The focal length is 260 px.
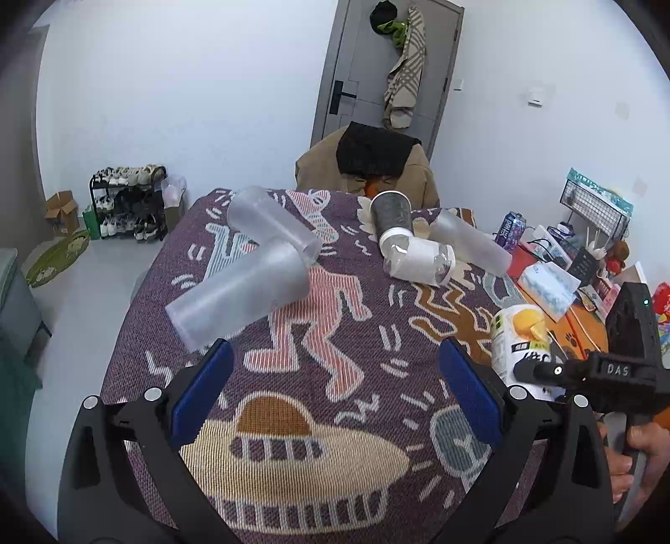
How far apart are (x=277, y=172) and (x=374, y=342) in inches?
64.94

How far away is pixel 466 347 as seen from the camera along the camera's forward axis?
0.310 meters

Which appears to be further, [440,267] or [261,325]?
[440,267]

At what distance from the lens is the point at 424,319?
344 mm

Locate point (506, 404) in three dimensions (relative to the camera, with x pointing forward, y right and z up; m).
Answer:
(0.062, 0.056, -0.045)

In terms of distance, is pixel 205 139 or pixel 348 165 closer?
pixel 348 165

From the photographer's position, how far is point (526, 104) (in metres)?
0.819

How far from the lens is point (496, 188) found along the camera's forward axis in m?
1.148

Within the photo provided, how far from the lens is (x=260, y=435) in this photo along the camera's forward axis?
188 millimetres

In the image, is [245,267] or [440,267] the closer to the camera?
[245,267]

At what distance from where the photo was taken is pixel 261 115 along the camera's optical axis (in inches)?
55.86

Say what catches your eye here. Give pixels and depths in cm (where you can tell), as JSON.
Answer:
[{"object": "purple figure-patterned cloth", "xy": [317, 376], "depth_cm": 24.9}, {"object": "white-labelled clear cup", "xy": [421, 262]}, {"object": "dark cup", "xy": [391, 215], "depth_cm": 45.5}, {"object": "purple can", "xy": [510, 227], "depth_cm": 54.2}, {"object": "shoe rack", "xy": [127, 202], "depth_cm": 136.1}, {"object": "tan coat", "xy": [322, 166], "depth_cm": 102.8}]

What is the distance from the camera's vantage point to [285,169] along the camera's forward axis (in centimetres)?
168.9

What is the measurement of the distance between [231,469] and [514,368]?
253mm

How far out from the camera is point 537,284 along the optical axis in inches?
16.96

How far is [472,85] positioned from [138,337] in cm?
193.9

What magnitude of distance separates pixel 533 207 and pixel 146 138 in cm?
237.0

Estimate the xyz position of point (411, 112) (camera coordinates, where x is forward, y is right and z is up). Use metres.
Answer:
(1.411, 0.496, 1.015)
